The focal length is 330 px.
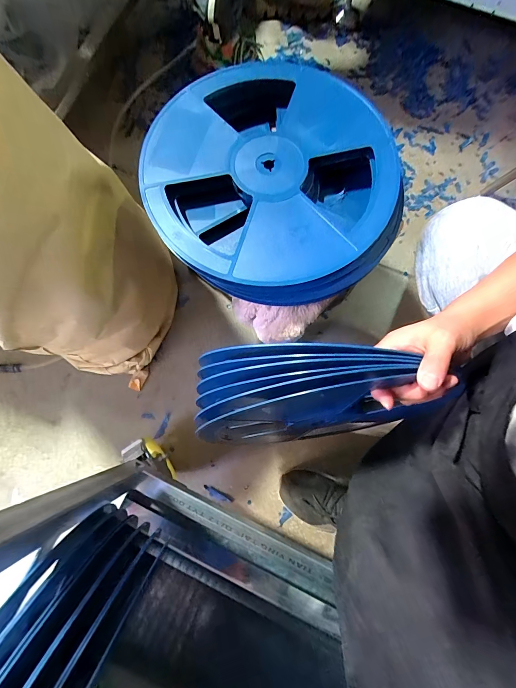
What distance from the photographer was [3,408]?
68.2 cm

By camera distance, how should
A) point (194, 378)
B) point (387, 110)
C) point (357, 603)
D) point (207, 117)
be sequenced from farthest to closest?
1. point (387, 110)
2. point (194, 378)
3. point (207, 117)
4. point (357, 603)

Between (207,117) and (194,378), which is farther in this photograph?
(194,378)

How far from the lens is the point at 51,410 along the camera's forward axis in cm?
68.9

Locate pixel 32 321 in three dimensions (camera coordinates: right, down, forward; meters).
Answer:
(-0.304, -0.030, 0.442)

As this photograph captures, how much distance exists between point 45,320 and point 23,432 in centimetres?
36.5

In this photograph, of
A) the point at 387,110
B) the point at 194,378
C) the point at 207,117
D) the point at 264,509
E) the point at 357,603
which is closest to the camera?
the point at 357,603

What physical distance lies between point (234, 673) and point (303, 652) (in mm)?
118

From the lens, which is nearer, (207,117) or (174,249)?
(174,249)

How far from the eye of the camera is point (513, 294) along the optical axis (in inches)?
12.87

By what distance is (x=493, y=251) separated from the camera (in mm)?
430

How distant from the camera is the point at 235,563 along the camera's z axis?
1.610 feet

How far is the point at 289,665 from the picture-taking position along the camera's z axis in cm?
54.5

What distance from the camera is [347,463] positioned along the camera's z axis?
0.67m

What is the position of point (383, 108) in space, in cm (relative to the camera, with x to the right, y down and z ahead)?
(32.7, -61.1, 85.1)

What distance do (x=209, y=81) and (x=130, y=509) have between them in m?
0.61

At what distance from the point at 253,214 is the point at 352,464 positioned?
52.4 cm

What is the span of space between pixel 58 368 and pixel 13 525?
1.738 feet

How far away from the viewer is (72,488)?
341 millimetres

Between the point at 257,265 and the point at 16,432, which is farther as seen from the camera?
the point at 16,432

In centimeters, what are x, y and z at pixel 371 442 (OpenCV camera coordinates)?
(23.1, 20.1, 66.9)

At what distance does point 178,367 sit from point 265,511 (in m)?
0.35

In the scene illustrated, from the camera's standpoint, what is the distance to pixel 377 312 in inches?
30.36
